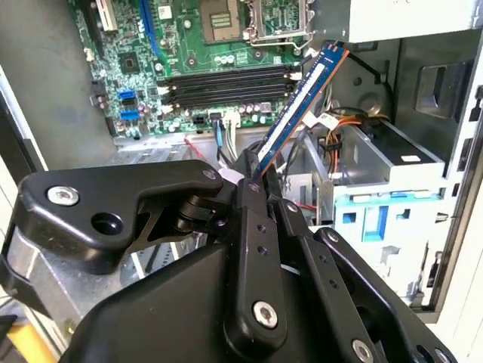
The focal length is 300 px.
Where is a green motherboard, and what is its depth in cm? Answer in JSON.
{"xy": [176, 66], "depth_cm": 33.9}
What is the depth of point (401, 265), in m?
0.277
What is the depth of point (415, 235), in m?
0.250
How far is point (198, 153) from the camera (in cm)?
39.4
